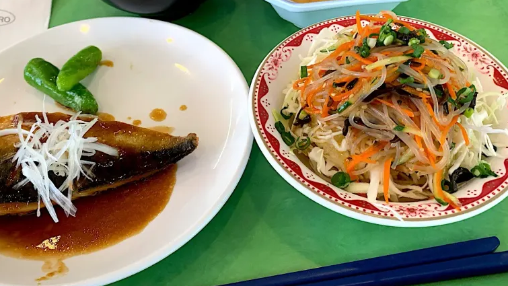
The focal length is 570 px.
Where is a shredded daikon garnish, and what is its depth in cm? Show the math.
Pixel: (55, 157)
Edge pixels: (43, 103), (55, 221)
Span in pixels = √((55 − 43)² + (221 − 103)²) = 119 px
Actual span ≈ 6.7 cm
Distance = focal length × actual span / span in pixels = 570 × 6.7 / 119 = 32.1 cm
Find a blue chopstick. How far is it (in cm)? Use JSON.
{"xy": [285, 280], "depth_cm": 27.0}
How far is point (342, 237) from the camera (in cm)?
28.8
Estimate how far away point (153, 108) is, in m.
0.360
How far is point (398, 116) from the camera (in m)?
0.280
